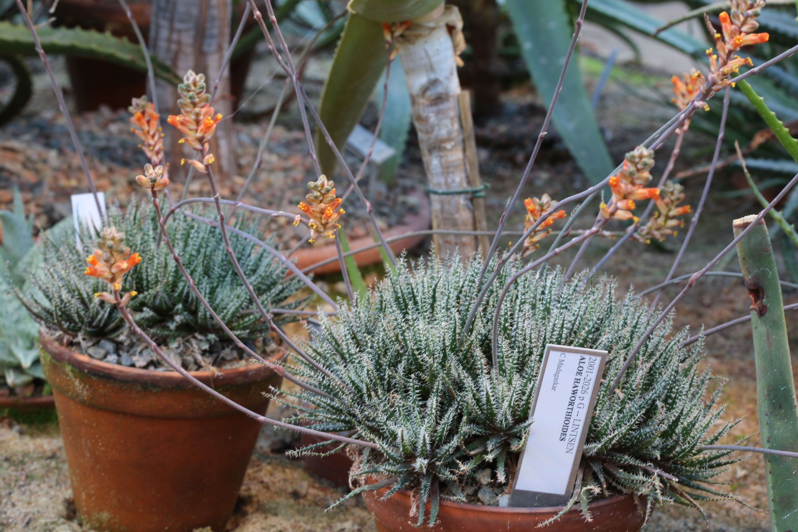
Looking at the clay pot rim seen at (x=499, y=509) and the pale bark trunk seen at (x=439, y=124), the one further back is the pale bark trunk.
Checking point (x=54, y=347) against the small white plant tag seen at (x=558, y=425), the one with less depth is the small white plant tag seen at (x=558, y=425).
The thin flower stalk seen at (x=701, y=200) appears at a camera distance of 29 inches.
